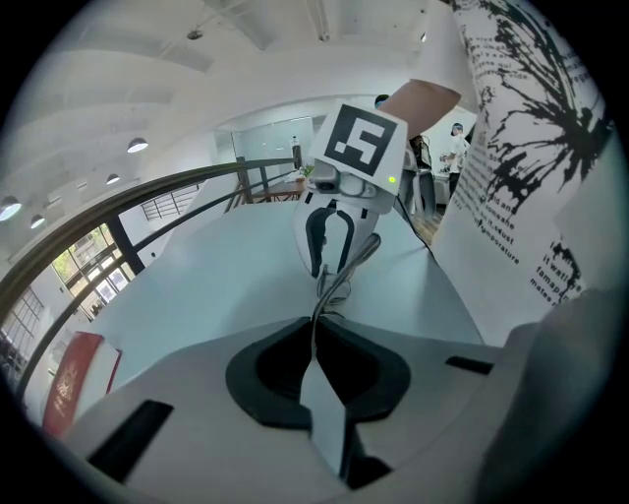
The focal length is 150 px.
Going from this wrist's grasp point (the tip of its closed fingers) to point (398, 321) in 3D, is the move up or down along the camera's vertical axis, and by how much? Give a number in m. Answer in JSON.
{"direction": "down", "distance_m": 0.046}

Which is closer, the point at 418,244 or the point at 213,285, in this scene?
the point at 213,285

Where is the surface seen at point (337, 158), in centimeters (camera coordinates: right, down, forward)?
(2.3, -8.1, 12.4)

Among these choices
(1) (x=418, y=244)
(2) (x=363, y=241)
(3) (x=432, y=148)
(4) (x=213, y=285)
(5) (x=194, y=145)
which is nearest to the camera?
(2) (x=363, y=241)

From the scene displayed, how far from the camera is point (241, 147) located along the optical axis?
4293 mm

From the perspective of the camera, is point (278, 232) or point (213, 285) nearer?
point (213, 285)

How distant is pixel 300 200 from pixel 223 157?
5.452 meters

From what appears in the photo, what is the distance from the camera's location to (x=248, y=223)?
0.543 meters

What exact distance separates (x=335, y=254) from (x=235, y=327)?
0.238m

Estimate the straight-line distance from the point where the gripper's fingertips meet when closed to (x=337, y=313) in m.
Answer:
0.098

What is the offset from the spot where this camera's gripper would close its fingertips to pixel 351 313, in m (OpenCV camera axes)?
(0.047, 0.039, 0.083)

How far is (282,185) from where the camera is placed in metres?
1.486

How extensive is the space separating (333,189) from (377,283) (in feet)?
0.573

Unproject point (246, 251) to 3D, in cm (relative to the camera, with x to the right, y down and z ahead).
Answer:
(-17.1, 1.1, 36.5)

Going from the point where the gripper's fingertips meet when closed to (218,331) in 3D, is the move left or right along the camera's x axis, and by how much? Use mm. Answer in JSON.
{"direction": "left", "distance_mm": 145}

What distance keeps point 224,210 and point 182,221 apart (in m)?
2.664

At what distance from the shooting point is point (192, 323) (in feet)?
0.612

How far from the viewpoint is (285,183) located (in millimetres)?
1571

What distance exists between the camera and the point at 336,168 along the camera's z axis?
13.2 centimetres

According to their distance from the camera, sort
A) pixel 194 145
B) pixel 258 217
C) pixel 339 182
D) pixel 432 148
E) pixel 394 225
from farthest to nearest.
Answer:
pixel 194 145 → pixel 432 148 → pixel 258 217 → pixel 394 225 → pixel 339 182

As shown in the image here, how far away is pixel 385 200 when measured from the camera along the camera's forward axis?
14.6 cm

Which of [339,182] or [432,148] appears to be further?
[432,148]

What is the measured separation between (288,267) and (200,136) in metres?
5.132

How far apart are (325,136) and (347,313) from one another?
213mm

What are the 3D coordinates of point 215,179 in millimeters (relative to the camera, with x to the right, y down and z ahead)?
(-2113, -1480, 2741)

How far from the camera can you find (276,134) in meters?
4.091

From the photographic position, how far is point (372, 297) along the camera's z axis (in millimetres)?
212
